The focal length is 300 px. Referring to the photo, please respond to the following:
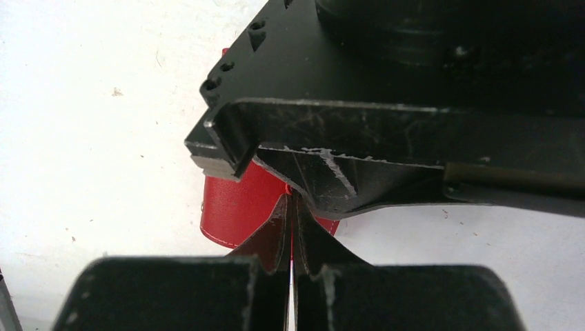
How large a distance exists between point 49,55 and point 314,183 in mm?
137

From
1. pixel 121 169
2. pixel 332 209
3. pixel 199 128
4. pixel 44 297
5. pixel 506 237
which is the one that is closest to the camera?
pixel 199 128

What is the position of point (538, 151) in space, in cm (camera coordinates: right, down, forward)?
(3.0, -0.2, 3.7)

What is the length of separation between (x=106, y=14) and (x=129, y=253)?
6.04 inches

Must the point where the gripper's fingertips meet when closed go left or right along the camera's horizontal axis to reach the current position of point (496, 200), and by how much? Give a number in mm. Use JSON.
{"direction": "right", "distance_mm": 35}

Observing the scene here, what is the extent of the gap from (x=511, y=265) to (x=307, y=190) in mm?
184

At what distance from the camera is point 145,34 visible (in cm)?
13.3

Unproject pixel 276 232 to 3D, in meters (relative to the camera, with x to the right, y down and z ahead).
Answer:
(-0.006, 0.021, 0.093)

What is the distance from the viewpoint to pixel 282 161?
96mm

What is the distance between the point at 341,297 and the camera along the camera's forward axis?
0.03 meters

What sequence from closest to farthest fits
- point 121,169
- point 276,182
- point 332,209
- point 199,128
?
point 199,128, point 332,209, point 276,182, point 121,169

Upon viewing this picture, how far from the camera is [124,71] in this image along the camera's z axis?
0.14 metres

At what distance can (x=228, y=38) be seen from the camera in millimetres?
133

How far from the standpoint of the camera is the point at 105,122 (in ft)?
0.51

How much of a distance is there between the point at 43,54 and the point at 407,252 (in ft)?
0.77

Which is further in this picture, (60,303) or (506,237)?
(60,303)

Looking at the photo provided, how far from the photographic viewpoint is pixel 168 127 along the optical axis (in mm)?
156

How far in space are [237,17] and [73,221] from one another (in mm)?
168

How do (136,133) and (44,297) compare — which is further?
(44,297)

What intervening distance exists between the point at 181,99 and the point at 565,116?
14.7 centimetres

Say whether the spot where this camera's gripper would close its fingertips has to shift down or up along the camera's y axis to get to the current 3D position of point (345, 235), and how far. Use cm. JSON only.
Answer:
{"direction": "down", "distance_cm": 2.9}

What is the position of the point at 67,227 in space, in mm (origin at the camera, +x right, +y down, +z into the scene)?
(-150, 41, 194)

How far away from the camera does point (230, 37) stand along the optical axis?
0.13m

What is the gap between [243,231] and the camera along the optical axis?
0.16m

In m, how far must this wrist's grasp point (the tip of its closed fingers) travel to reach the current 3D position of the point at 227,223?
0.04

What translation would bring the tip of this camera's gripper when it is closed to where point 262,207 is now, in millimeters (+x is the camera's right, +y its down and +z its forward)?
(-15, 5, 5)

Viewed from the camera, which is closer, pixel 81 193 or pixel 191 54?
pixel 191 54
